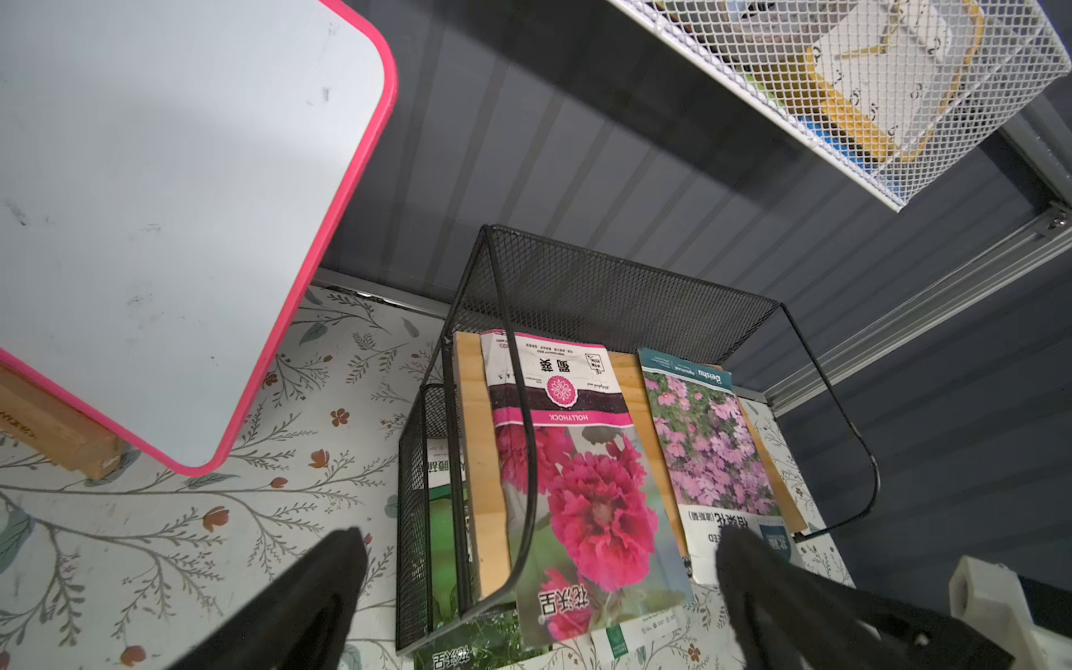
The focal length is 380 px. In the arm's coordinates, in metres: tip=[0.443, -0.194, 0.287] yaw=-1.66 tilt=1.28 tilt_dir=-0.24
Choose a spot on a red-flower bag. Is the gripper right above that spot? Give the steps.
Red-flower bag: pixel (584, 498)
Spot straight below the gripper: (367, 666)
Offset right in the picture ~ 0.082 m
Offset up in the picture ~ 0.063 m
Picture right, in the arm's axes = (cos(yaw), sin(yaw)) = (cos(-1.66), sin(-1.66)) = (-0.089, -0.996)
Picture up, in the arm's axes = (-sin(yaw), cos(yaw)) = (0.996, -0.089)
Move = offset right * picture right + offset up * picture up = 0.082 * (-0.089, -0.996) + 0.063 * (0.996, -0.089) = (0.055, -0.087) m
Goal = tip + move = (0.443, -0.194) + (0.055, -0.087) = (0.498, -0.281) m
Distance to move = sqrt(0.055**2 + (-0.087)**2) = 0.103 m
Lined up (within 0.02 m)? 0.103 >= 0.02, so no
